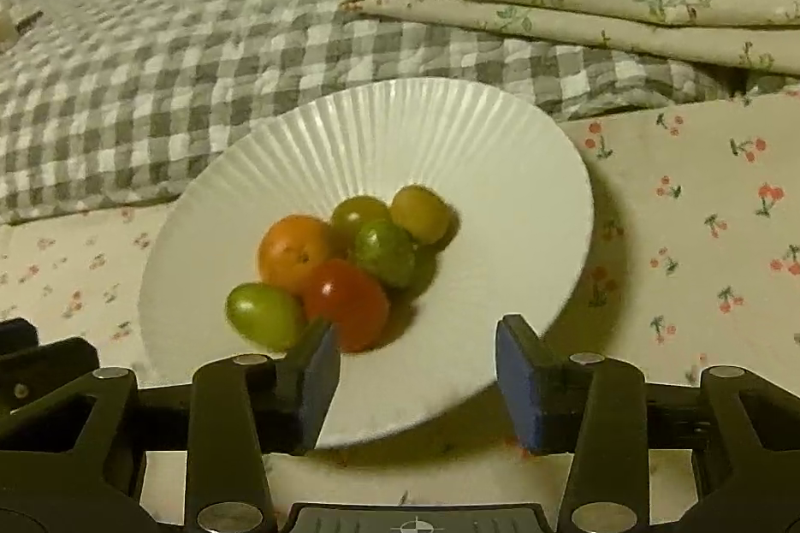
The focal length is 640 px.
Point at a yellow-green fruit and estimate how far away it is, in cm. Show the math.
Position in the image: (415, 206)
Edge pixels: (398, 193), (445, 234)
Size in pixels = sqrt((445 - 398)**2 + (234 - 193)**2) = 62 px
Physical size ~ 2.9 cm
Distance from the camera = focal length * physical size / size in pixels = 640 * 2.9 / 62 = 29.9 cm
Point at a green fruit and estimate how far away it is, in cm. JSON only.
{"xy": [268, 314], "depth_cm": 25.8}
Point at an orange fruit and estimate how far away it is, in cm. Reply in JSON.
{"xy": [296, 245], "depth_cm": 27.9}
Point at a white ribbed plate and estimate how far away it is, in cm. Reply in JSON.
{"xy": [514, 183], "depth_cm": 29.1}
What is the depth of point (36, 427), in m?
0.07
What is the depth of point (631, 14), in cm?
33.2
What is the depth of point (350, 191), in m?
0.34
